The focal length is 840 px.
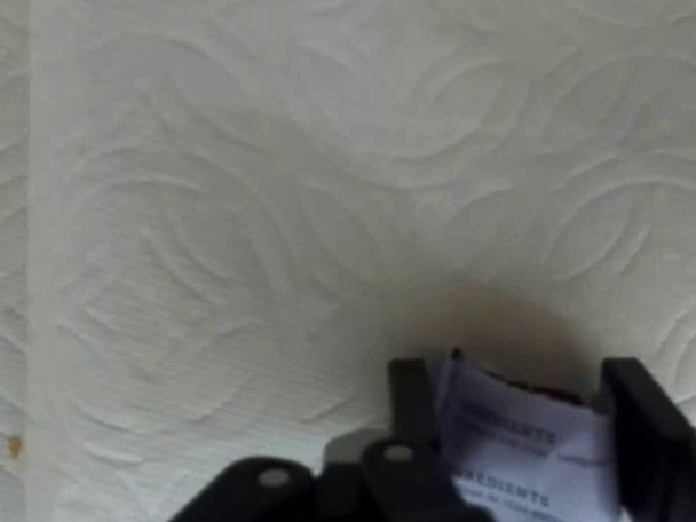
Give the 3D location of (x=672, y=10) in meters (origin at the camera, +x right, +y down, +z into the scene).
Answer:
(0.068, -0.052, 0.177)

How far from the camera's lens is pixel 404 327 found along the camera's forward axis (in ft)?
0.569

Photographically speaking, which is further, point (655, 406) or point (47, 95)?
point (47, 95)

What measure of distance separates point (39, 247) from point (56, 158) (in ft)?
0.062

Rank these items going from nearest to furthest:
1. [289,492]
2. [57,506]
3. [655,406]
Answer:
[289,492] → [655,406] → [57,506]

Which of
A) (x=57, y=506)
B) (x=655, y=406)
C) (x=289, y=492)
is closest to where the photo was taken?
(x=289, y=492)

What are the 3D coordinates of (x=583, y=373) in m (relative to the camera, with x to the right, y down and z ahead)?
(0.049, 0.024, 0.172)

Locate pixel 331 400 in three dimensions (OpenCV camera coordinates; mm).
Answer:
(-3, 29, 173)

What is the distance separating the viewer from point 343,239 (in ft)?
0.573

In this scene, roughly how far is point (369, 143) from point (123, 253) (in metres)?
0.056

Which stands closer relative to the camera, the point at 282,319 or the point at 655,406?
the point at 655,406

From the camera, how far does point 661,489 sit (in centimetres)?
13.4

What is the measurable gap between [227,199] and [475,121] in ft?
0.177

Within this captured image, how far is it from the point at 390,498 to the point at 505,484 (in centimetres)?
4.7

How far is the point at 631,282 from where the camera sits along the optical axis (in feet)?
0.569

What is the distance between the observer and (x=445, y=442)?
0.156m

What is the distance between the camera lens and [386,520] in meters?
0.105

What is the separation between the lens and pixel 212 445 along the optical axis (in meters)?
0.173

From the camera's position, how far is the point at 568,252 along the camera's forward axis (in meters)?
0.174

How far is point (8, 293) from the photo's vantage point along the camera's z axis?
17.5cm

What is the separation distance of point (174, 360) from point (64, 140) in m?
0.051

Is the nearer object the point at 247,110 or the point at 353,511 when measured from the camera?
the point at 353,511
